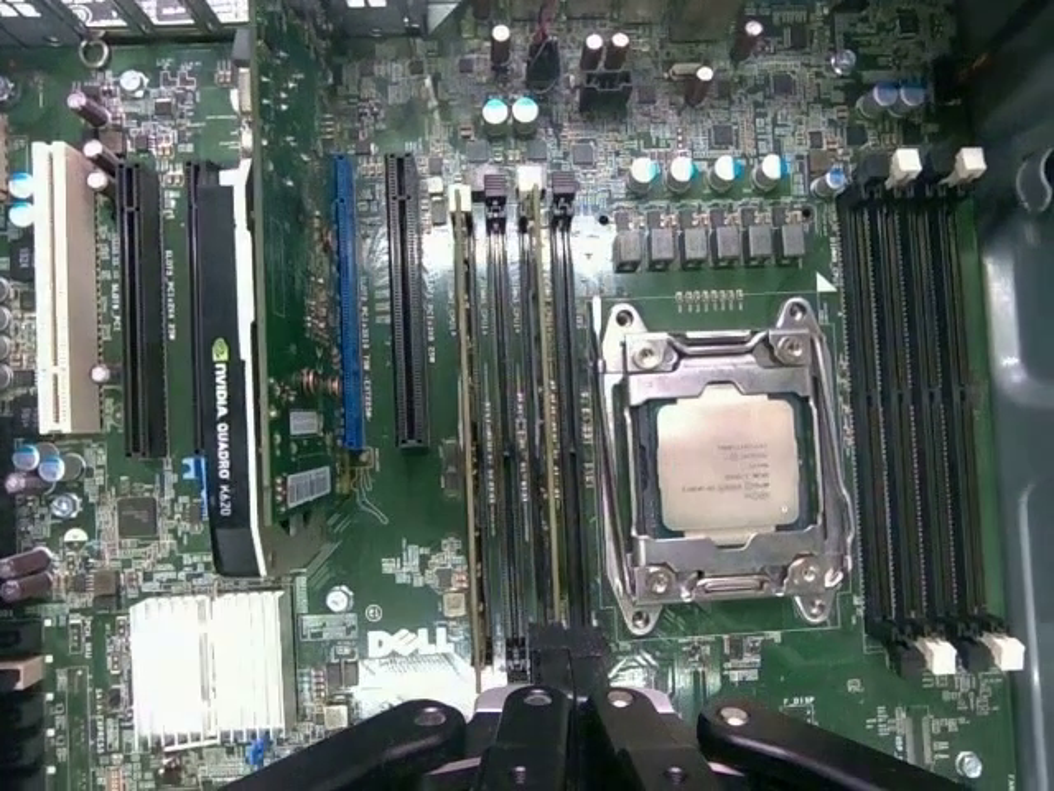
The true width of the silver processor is 1.7 in.
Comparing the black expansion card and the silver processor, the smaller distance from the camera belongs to the black expansion card.
